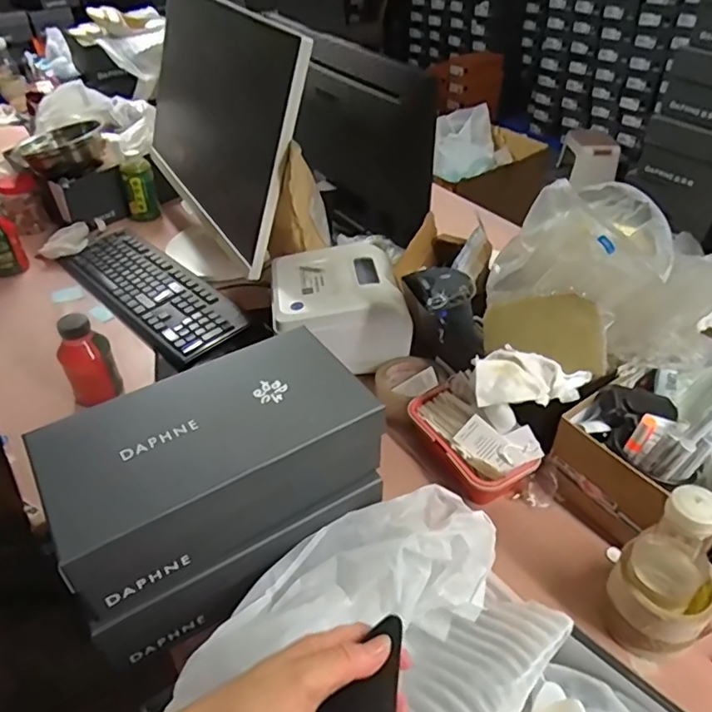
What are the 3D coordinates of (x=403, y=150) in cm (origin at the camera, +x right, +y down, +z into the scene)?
(7.7, -33.1, 91.9)

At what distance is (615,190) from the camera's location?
2.252 feet

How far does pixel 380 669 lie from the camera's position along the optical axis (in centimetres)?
34.7

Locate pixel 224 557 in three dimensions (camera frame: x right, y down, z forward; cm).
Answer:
(-12.3, 18.9, 53.4)

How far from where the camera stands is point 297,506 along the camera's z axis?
0.56 meters

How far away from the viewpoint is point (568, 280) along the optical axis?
2.328 ft

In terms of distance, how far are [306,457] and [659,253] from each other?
0.45m

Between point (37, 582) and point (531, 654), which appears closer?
point (531, 654)

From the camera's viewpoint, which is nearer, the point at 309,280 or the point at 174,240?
the point at 309,280

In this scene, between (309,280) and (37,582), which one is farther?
(37,582)

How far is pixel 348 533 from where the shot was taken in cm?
57.2

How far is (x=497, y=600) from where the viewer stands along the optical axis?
0.54 meters

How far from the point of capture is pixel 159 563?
0.49 metres

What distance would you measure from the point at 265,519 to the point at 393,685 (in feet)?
0.74

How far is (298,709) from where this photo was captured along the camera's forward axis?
1.035 feet

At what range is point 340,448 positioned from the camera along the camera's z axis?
0.54 meters

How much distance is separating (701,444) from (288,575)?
0.43m

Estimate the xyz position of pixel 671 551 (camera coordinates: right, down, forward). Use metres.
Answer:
(0.280, 0.173, 0.504)

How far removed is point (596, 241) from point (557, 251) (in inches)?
1.86

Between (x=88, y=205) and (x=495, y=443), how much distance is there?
3.109ft

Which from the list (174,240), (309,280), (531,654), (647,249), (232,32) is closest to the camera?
(531,654)

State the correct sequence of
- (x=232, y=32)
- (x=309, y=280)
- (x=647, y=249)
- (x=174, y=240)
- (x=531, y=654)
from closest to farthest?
(x=531, y=654) → (x=647, y=249) → (x=309, y=280) → (x=232, y=32) → (x=174, y=240)

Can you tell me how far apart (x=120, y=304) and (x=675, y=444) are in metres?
0.85
